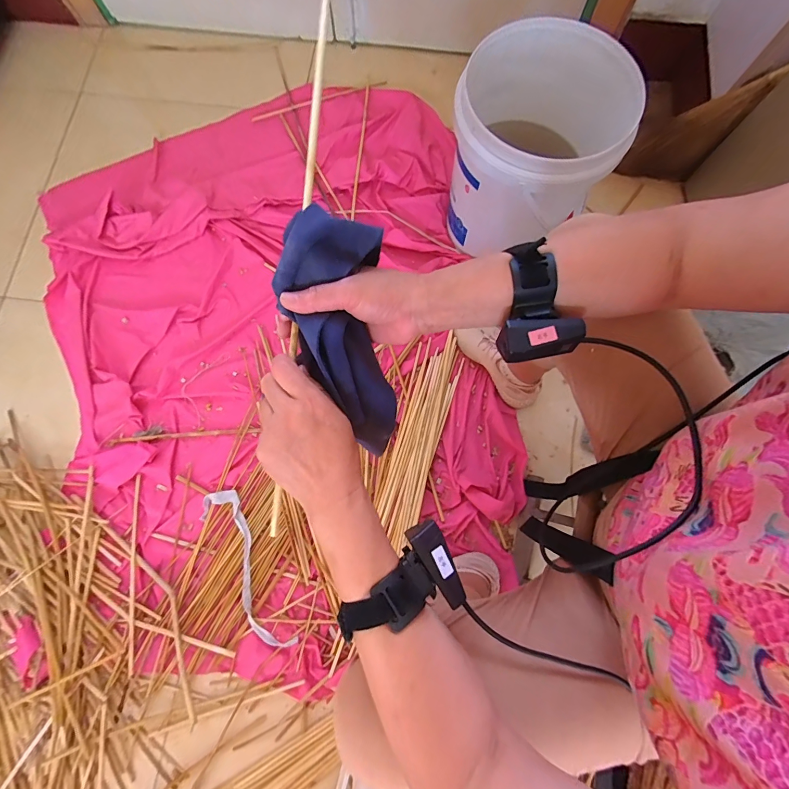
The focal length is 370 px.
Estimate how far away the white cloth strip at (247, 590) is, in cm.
70.8
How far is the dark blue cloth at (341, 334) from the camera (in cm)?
33.4
